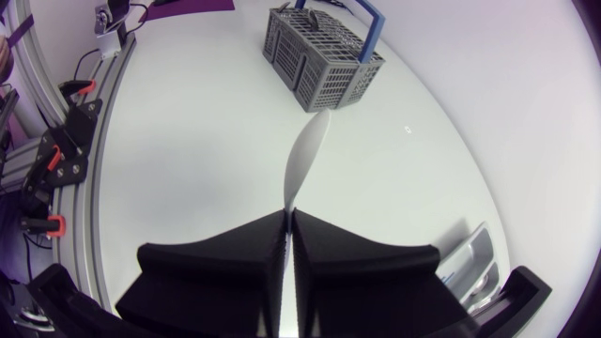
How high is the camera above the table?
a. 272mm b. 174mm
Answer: a
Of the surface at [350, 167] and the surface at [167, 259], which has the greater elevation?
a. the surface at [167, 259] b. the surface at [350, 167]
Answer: a
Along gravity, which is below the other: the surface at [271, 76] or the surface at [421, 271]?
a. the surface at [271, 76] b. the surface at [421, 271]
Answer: a
